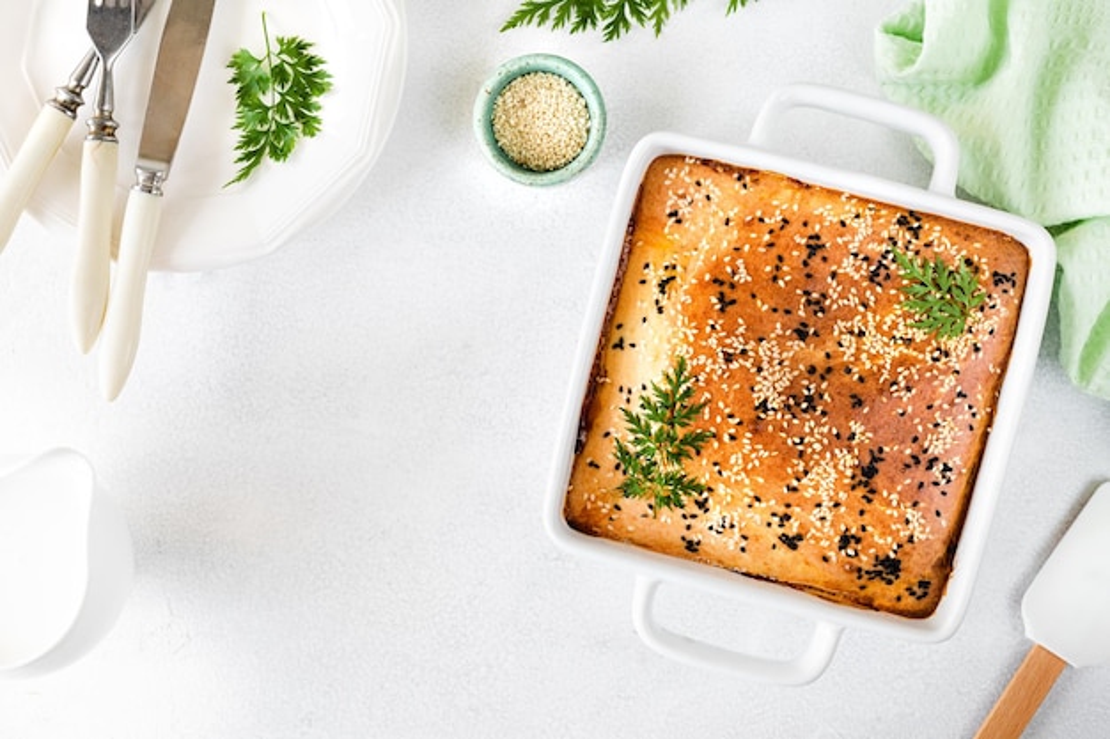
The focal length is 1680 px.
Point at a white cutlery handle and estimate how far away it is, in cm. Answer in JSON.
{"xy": [128, 291], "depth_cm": 82.1}
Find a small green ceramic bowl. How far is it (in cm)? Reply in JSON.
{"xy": [525, 70], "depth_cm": 87.4}
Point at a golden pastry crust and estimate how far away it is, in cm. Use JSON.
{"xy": [798, 383], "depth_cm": 82.1}
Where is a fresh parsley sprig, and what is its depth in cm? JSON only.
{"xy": [275, 100], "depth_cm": 85.4}
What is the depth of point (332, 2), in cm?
85.3
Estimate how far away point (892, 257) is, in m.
0.82
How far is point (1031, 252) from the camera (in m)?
0.81
